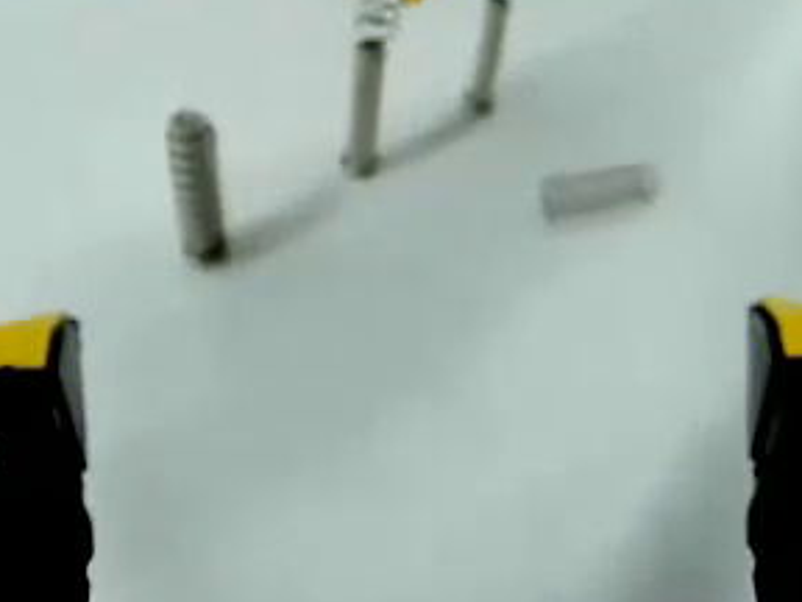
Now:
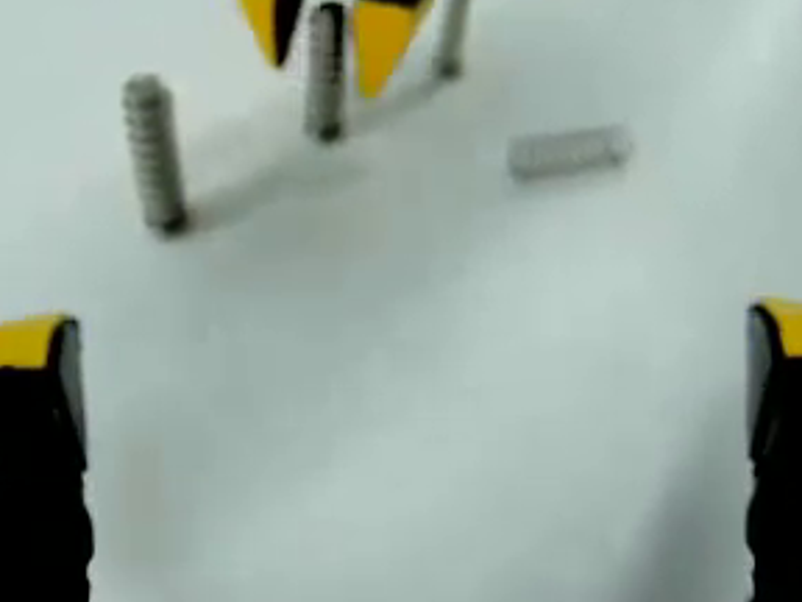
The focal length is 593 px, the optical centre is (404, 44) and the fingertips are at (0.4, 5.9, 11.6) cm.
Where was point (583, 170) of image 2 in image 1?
[612, 206]
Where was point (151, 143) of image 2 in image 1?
[193, 175]
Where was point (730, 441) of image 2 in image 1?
[733, 450]
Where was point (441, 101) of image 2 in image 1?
[474, 137]
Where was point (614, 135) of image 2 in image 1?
[643, 171]
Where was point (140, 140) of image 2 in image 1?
[182, 172]
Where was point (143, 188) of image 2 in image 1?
[182, 218]
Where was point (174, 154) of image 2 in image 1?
[214, 186]
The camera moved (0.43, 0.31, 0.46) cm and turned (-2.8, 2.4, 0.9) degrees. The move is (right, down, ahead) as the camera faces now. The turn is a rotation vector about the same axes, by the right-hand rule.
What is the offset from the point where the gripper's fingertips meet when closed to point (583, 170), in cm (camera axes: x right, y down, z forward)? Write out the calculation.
Match in image 1: (612, 206)
Lens distortion: too large to triangulate
Estimated depth ~ 23.5 cm
Right of the camera ~ 7.4 cm
Down from the camera ~ 5.3 cm
From the fingertips = (right, down, depth) - fingertips = (7.4, 5.3, 23.5) - (0.4, 5.9, 11.6) = (7.0, -0.6, 11.9) cm
Is that point where the fingertips would close? no
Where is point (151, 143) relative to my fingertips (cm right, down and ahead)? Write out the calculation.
Match in image 1: (193, 175)
Lens distortion: too large to triangulate
Estimated depth ~ 16.1 cm
Right of the camera ~ -7.4 cm
Down from the camera ~ 2.9 cm
From the fingertips = (right, down, depth) - fingertips = (-7.4, 2.9, 16.1) - (0.4, 5.9, 11.6) = (-7.8, -3.0, 4.5) cm
Is that point where the fingertips would close? no
